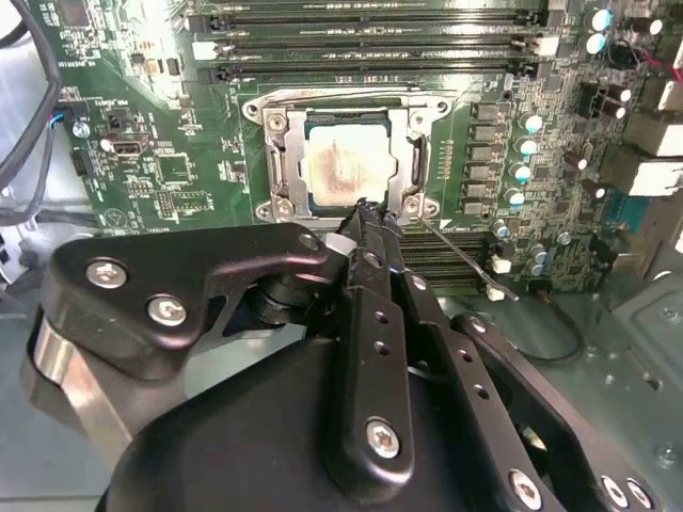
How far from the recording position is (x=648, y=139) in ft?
0.655

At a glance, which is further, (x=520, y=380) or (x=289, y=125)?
(x=289, y=125)

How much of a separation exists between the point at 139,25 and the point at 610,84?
0.222 meters

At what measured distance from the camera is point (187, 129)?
21.3 centimetres

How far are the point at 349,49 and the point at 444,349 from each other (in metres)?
0.154

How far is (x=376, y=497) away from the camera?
0.059 meters

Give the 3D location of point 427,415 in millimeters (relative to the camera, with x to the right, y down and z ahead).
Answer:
(17, 31, 81)

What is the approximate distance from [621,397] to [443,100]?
0.551 feet

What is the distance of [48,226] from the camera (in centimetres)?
25.9

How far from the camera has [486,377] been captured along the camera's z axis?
0.292 feet

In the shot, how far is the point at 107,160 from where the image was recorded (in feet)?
0.724

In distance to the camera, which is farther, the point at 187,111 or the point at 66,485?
the point at 187,111

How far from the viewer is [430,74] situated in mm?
201

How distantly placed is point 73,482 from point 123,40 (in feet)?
0.627

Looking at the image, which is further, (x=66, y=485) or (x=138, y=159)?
(x=138, y=159)

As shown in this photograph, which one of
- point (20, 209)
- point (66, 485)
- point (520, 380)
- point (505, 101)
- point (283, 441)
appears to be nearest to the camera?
point (283, 441)

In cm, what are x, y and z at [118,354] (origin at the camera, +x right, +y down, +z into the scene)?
(-3.4, 1.6, 6.6)

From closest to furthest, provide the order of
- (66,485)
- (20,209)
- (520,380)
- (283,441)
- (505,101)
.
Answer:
1. (283,441)
2. (520,380)
3. (66,485)
4. (505,101)
5. (20,209)

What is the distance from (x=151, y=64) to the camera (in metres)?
0.195

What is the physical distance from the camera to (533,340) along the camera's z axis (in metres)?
0.239

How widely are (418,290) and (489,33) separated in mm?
139

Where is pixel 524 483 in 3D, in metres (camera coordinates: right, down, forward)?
(0.029, 0.036, 0.065)

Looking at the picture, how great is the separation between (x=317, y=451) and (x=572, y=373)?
20.2 centimetres
